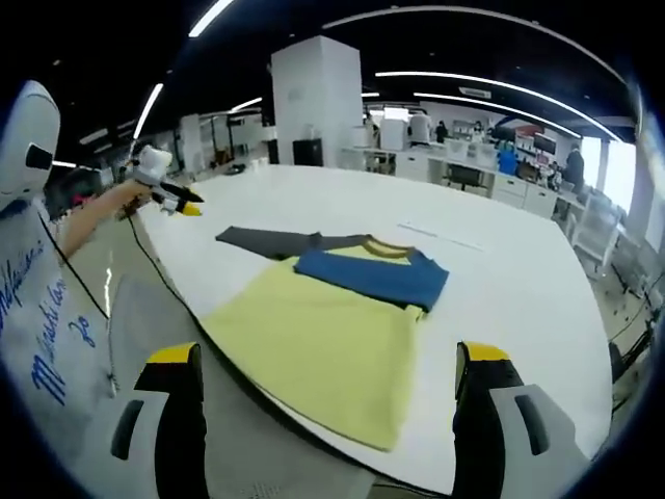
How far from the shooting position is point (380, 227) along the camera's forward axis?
64.4 centimetres

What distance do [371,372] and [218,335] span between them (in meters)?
0.256

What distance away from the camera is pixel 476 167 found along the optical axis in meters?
1.806

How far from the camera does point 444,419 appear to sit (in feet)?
0.615

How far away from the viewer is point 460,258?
0.485 metres

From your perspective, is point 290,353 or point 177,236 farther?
point 177,236

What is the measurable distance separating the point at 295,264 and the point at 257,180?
996 mm

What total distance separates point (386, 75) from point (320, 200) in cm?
537.5

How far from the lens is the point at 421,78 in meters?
4.172

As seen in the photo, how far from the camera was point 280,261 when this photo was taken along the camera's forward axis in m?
0.517

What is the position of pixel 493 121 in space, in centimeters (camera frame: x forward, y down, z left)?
(445.1, -396.2, -507.1)

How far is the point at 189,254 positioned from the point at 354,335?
531 mm

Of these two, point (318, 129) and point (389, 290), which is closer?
point (389, 290)

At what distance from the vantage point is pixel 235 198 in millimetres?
1008

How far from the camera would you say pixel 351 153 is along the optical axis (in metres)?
3.220

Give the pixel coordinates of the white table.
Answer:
(520, 281)

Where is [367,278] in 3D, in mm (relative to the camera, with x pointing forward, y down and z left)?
(441, 57, -79)
